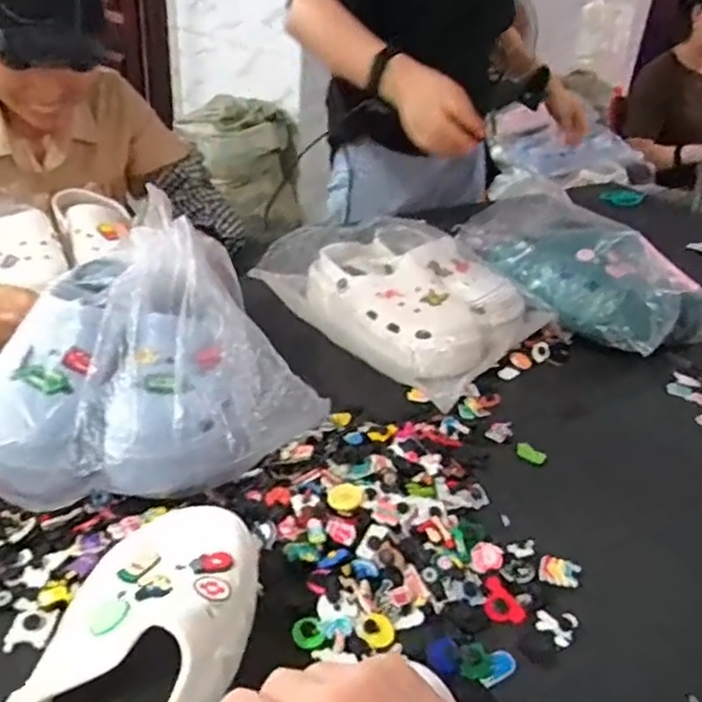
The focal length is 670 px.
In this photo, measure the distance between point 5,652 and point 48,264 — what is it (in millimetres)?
514

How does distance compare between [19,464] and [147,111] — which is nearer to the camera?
[19,464]

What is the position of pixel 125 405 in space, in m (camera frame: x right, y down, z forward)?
(-0.183, 0.044, 0.540)

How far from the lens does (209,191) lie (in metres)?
1.083

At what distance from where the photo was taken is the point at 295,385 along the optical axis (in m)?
0.559

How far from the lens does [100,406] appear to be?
21.24 inches

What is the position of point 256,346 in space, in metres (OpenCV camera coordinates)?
(-0.083, -0.004, 0.585)

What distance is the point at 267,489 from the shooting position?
0.597 meters

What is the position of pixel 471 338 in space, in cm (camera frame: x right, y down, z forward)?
(14.2, -1.5, 78.3)

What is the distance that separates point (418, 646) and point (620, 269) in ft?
1.914

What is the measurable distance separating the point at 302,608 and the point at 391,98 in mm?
678

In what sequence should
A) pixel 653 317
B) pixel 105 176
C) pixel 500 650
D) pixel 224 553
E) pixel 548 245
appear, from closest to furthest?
pixel 224 553
pixel 500 650
pixel 653 317
pixel 548 245
pixel 105 176

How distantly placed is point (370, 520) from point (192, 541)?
0.543ft

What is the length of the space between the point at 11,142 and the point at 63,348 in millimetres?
494

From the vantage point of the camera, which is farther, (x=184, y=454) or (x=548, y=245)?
(x=548, y=245)

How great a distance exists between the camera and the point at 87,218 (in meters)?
0.901

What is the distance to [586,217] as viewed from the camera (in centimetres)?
102.1

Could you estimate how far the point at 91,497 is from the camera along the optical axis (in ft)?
1.838

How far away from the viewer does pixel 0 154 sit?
89.7 cm

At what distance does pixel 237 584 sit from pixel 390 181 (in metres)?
1.100

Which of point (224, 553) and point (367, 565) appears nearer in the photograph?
point (224, 553)

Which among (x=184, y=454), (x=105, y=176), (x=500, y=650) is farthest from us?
(x=105, y=176)

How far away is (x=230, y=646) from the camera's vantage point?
1.358 ft
